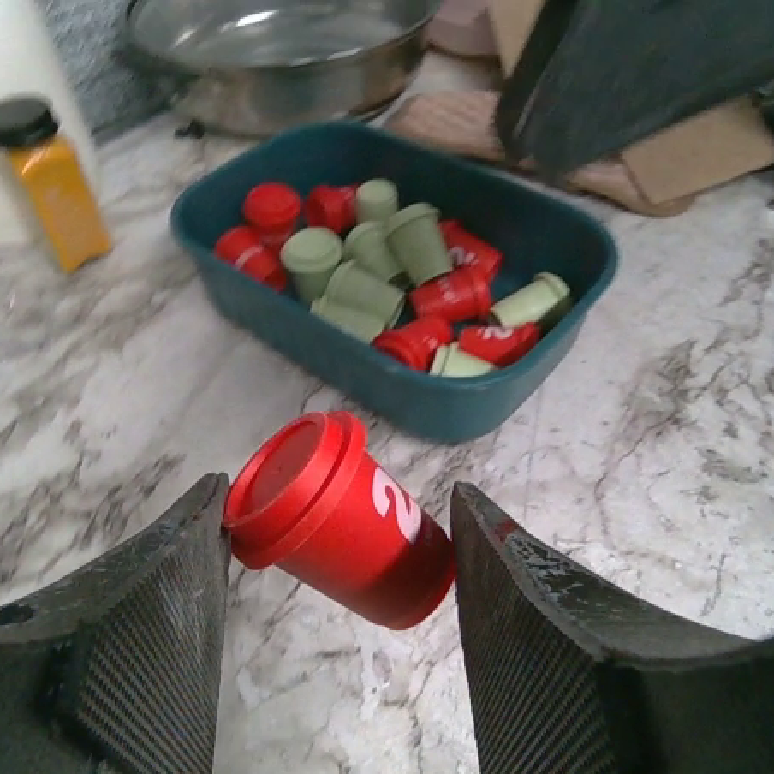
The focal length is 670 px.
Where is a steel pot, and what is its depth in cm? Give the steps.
Pixel: (249, 67)
Edge pixels: (136, 67), (418, 67)
Apparent size = 418 - 136 = 282 px
True size ~ 22.4 cm
Depth = focal length * true size / apparent size = 670 * 22.4 / 282 = 53.2 cm
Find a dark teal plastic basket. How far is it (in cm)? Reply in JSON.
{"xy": [543, 235], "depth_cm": 40.1}
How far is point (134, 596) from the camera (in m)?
0.085
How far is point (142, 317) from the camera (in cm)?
43.8
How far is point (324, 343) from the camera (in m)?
0.346
